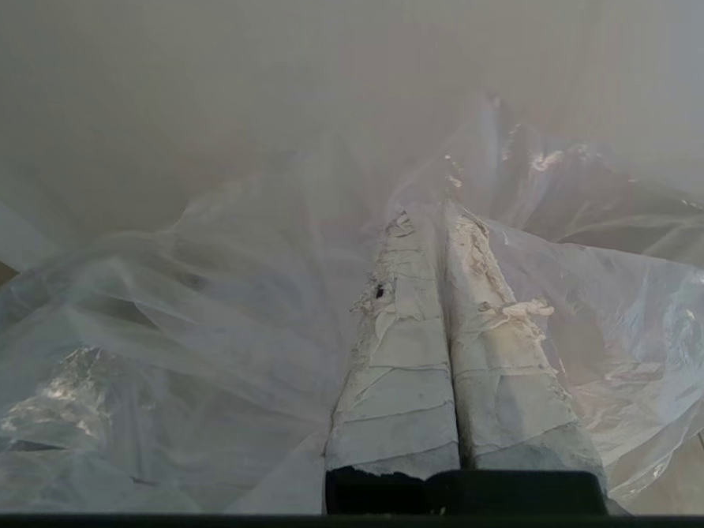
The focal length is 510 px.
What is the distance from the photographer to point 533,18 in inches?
17.68

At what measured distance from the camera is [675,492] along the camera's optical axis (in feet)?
2.064

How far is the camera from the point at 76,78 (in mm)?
482

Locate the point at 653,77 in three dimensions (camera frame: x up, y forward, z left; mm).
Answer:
(201, 520, -324)

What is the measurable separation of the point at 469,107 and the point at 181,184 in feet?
1.152

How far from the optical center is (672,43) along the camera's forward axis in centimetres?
48.2

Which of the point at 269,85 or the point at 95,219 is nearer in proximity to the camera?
the point at 269,85

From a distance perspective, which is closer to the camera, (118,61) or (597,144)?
(118,61)

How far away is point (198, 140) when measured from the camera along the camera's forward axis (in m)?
0.563

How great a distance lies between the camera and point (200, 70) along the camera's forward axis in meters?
0.482

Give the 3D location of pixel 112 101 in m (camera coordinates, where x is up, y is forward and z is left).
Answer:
(0.158, 0.507, 0.232)

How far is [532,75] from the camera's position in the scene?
508 millimetres

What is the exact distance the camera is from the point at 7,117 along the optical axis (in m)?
0.518

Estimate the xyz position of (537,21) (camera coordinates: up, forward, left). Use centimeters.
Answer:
(22.2, 45.1, -17.0)

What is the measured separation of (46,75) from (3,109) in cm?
6.9

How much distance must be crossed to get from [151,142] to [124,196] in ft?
0.374

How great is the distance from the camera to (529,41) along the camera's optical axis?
470mm

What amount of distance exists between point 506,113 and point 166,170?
0.393 metres

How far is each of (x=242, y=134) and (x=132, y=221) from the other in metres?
0.228

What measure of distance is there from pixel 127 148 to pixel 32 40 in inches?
5.59

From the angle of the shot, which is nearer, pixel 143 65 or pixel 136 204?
pixel 143 65
